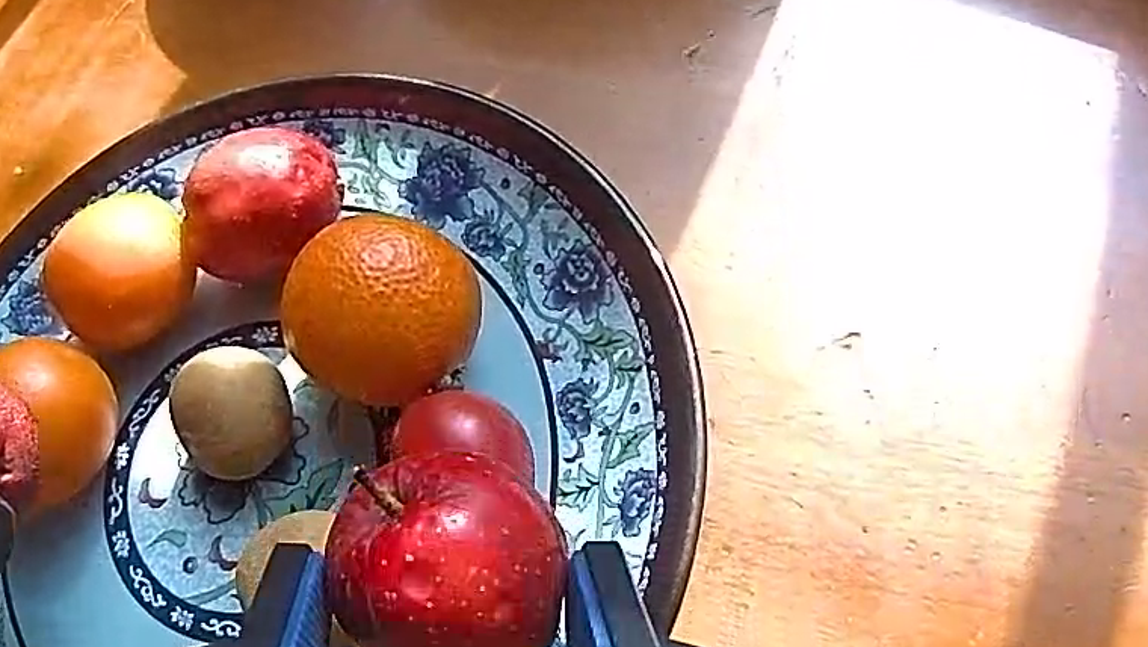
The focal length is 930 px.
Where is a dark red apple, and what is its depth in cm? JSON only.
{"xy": [441, 566], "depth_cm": 10.8}
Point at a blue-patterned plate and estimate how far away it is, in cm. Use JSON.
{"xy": [633, 283], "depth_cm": 16.5}
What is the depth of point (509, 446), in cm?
15.2
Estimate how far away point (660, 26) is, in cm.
21.5
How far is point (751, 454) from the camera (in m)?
0.163
